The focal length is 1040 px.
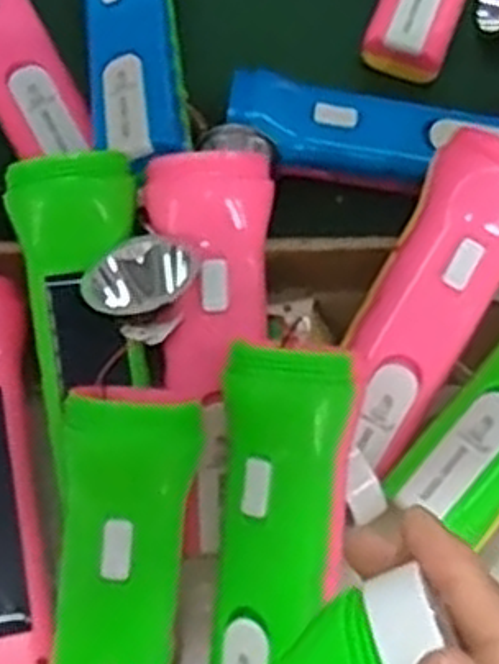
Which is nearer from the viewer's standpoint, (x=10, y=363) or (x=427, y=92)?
(x=10, y=363)

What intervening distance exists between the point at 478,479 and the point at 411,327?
0.210 ft

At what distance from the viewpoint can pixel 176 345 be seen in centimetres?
40.9

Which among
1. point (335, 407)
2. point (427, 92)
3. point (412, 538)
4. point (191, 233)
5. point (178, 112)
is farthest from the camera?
point (427, 92)

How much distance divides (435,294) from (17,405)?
6.77 inches

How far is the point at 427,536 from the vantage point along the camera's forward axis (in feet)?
0.905

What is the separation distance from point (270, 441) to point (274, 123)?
176 millimetres

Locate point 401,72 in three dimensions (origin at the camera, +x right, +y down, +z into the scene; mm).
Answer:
(80, -137, 539)

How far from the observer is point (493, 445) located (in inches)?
15.49

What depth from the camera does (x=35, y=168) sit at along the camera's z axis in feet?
1.318

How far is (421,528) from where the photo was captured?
277mm

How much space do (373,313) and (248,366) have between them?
0.067m

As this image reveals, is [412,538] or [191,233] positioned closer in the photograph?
[412,538]

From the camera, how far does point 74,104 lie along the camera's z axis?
51.5 cm

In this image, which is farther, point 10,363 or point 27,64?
point 27,64

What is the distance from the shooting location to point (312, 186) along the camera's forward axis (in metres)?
0.513

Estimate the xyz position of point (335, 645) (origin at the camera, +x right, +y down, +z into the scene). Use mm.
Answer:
(21, 74, 255)

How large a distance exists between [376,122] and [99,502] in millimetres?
229

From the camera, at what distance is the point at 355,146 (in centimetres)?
48.6

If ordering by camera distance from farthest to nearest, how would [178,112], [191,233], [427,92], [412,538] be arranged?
[427,92] → [178,112] → [191,233] → [412,538]

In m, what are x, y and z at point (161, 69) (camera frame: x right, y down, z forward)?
(-0.042, -0.124, 0.482)

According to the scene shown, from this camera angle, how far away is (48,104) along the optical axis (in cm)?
49.6

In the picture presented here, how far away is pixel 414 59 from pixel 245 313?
20.0 cm
